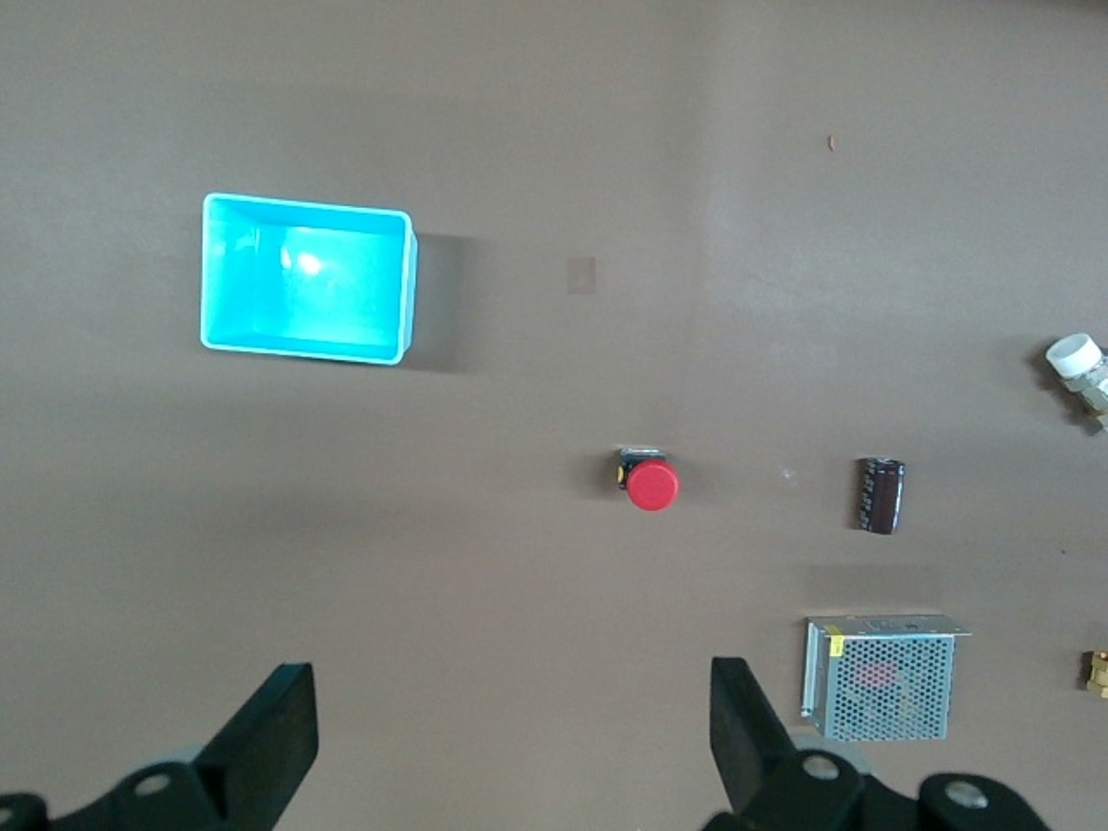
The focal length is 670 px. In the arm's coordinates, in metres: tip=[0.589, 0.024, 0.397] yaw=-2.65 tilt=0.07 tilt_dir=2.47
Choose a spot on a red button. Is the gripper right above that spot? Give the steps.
Red button: pixel (651, 480)
Spot straight below the gripper: (534, 425)
Error right in the picture: about 0.088 m
Error up in the picture: about -0.032 m
Picture right, in the arm's axes = (cos(yaw), sin(yaw)) = (cos(-2.65), sin(-2.65)) = (-0.882, -0.472)
Picture up, in the arm's axes = (-sin(yaw), cos(yaw)) = (0.472, -0.882)
Move = error right * picture right + error up * picture up = 0.088 * (-0.882, -0.472) + (-0.032) * (0.472, -0.882) = (-0.093, -0.013) m
New position = tip + move = (0.589, 0.024) + (-0.093, -0.013) = (0.496, 0.011) m
Distance to move = sqrt((-0.093)^2 + (-0.013)^2) = 0.094 m
Lined up (within 0.02 m)? 0.094 >= 0.02, so no
